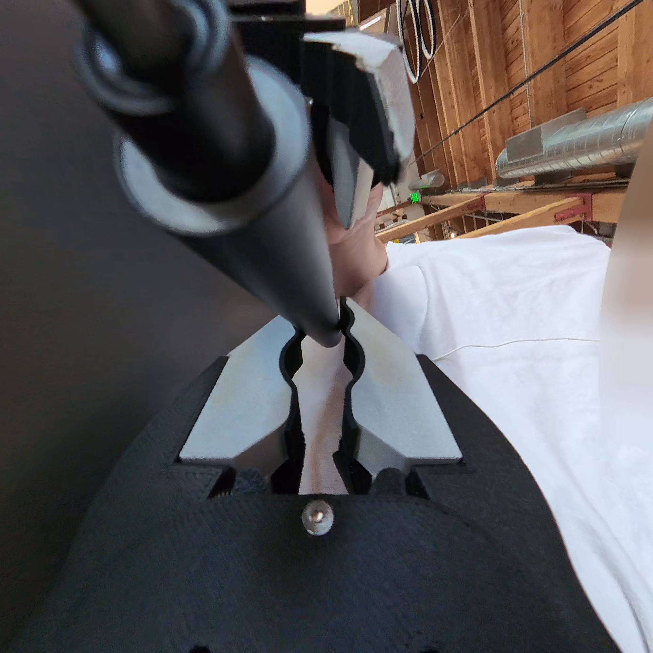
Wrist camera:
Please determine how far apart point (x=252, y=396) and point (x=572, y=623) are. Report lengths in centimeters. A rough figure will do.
7 centimeters

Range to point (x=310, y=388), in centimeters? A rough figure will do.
19 centimeters

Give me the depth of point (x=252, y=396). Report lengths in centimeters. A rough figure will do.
8 centimeters

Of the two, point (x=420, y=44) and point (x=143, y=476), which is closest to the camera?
point (x=143, y=476)

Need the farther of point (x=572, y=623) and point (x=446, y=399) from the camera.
point (x=446, y=399)

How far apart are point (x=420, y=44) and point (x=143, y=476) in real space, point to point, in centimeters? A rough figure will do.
505 centimeters

